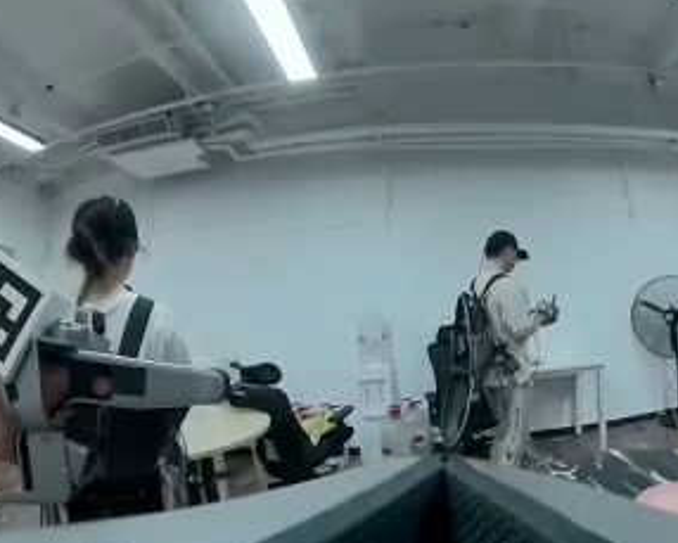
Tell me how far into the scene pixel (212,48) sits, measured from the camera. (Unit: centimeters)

approx. 278.9 cm

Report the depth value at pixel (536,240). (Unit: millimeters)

approx. 2885 mm

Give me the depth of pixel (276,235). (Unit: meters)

approx. 3.471 m

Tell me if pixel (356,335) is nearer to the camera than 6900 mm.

yes

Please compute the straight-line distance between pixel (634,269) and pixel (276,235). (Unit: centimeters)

approx. 340.5 cm

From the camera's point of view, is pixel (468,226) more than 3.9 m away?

no

